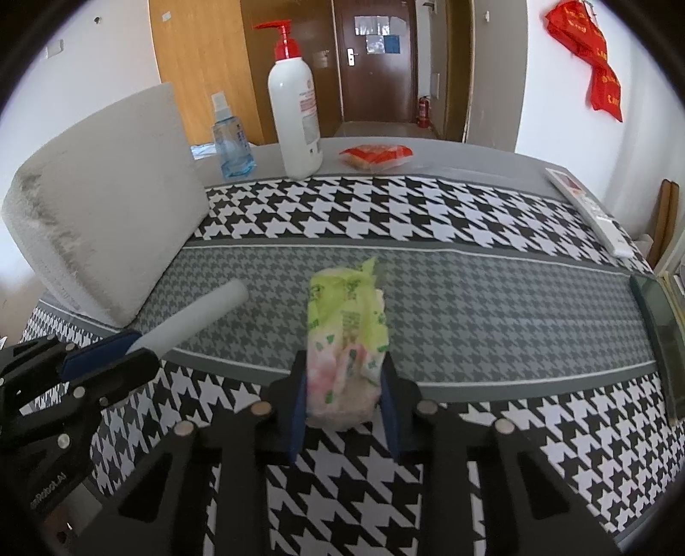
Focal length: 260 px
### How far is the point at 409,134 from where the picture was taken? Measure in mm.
approx. 2621mm

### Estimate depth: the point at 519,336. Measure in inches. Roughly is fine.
approx. 5in

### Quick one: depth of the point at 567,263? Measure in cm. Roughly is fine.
approx. 17cm

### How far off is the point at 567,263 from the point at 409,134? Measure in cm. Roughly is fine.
approx. 311cm

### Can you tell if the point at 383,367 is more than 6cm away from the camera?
yep

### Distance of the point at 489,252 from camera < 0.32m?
yep

